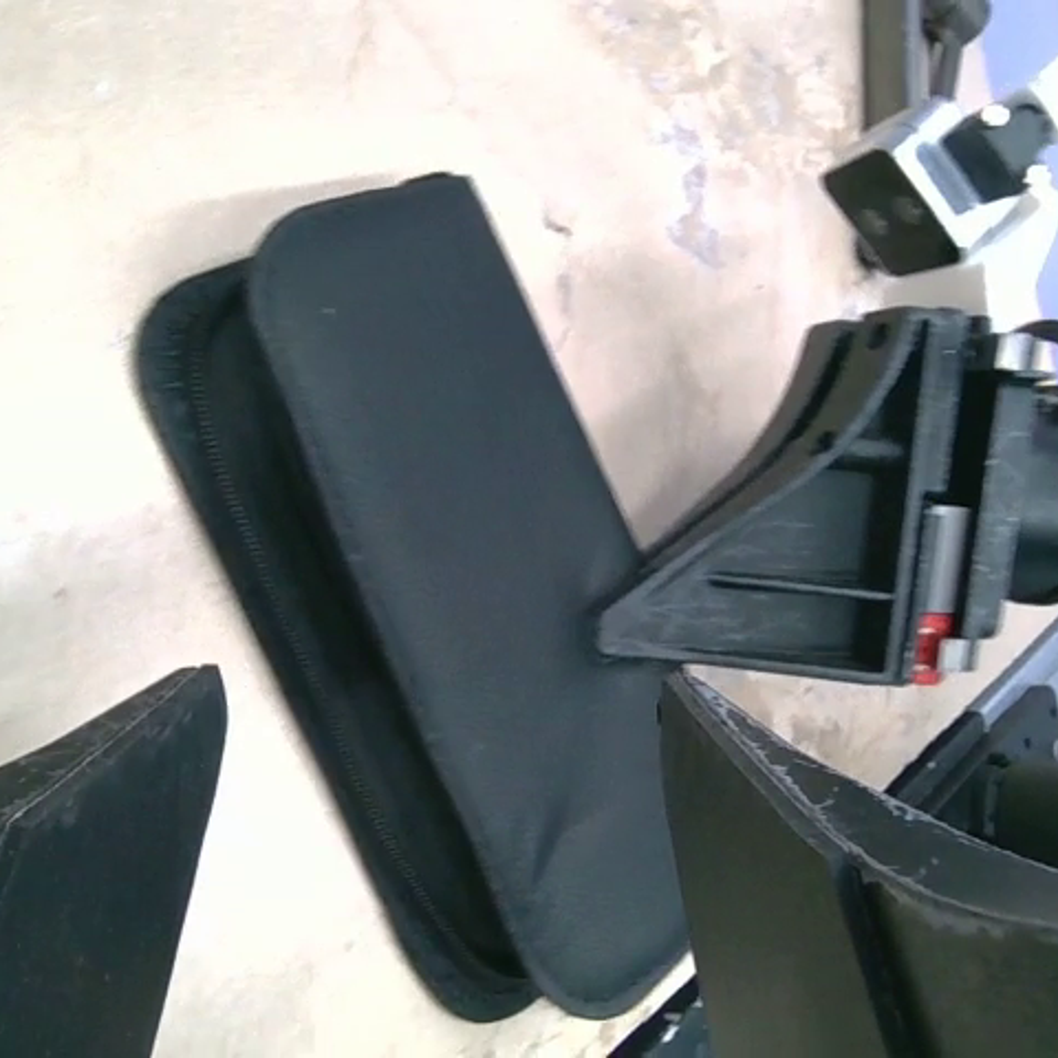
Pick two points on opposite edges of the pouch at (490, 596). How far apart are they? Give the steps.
Physical span: about 10.3 cm
Edges: (285, 689), (628, 535)
Apparent span = sqrt((628 - 285)^2 + (689 - 535)^2) = 376 px
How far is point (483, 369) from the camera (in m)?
0.252
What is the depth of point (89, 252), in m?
0.215
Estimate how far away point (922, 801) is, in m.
0.423
